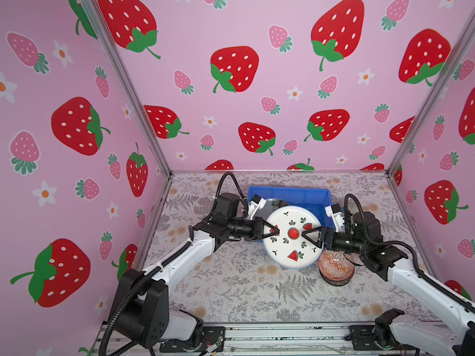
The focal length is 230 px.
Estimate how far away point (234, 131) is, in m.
1.095
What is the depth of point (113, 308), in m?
0.440
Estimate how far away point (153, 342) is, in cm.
44.3
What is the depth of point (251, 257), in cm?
94.1
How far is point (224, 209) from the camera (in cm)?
65.9
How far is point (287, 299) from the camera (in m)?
0.841
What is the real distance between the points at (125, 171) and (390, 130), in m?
1.163
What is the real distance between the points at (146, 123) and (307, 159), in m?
0.773
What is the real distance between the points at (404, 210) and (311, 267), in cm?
59.0
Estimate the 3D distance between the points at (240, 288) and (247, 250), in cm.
15.1
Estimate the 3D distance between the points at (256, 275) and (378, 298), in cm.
44.8
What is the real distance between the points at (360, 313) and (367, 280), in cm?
12.7
